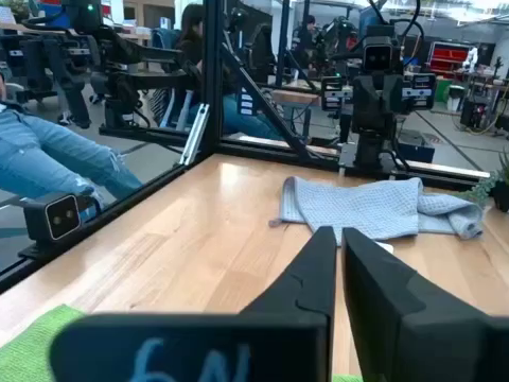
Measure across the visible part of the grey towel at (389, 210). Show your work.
Real span ≈ 32.8 cm
Edge pixels: (280, 209), (481, 211)
Apparent span = √((481 - 280)² + (211 - 209)²) = 201 px
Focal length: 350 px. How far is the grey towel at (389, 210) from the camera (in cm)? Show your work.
Distance = focal length × real span / apparent span = 350 × 32.8 / 201 = 57.1 cm
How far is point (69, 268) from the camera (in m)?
0.366
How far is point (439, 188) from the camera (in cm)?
73.7
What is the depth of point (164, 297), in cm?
34.1
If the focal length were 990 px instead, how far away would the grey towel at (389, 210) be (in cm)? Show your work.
Distance = focal length × real span / apparent span = 990 × 32.8 / 201 = 161.6 cm
